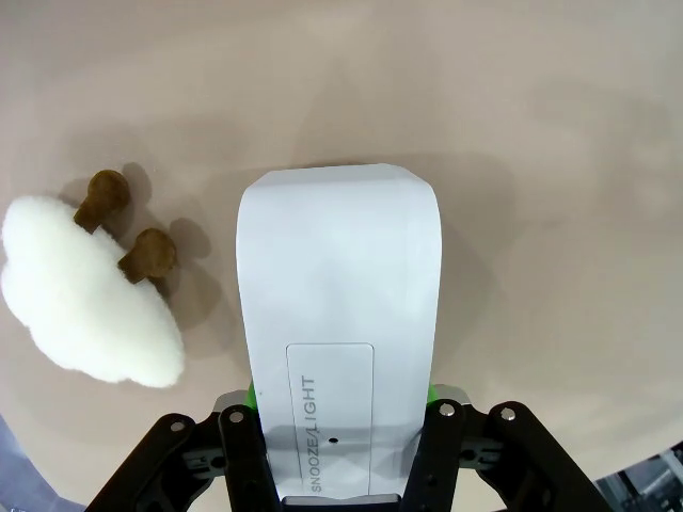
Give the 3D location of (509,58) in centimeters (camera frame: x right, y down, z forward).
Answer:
(6.9, -8.3, 13.3)

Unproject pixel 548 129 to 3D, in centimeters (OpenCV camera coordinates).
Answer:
(8.9, -5.7, 14.3)

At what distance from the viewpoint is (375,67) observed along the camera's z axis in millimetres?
134

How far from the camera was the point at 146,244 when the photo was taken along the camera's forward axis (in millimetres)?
140

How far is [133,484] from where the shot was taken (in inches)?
2.86

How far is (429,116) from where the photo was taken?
0.14 m

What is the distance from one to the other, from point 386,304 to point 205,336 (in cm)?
11.6

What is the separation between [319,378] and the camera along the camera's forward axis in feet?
0.31

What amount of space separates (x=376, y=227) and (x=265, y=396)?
5.3 centimetres

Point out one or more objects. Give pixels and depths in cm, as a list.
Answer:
- digital clock (336, 277): 8.5 cm

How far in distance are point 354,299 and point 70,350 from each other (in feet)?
0.43

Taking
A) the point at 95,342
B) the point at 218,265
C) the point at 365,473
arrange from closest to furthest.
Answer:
the point at 365,473 < the point at 95,342 < the point at 218,265

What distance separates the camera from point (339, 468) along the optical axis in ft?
0.34

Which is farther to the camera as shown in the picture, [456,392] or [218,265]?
[218,265]

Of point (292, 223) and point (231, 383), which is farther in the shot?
point (231, 383)

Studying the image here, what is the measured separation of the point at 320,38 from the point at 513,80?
80 millimetres

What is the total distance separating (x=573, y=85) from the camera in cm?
13.6

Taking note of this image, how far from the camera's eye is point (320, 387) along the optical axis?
0.311 feet
